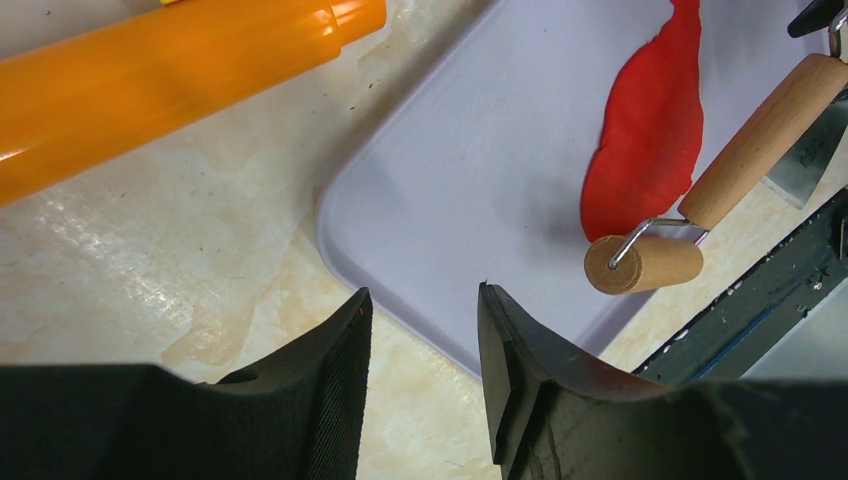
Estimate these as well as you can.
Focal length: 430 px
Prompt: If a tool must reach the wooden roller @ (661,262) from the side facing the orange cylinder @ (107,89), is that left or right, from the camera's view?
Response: Left

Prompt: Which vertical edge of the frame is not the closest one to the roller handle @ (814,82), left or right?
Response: Left

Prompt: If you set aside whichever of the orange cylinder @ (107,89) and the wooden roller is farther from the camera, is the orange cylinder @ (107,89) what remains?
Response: Yes

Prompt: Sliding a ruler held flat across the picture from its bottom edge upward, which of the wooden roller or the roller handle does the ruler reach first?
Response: The wooden roller

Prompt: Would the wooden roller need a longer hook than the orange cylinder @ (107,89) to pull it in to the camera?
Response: Yes

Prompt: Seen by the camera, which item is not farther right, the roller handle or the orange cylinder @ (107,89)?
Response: The orange cylinder

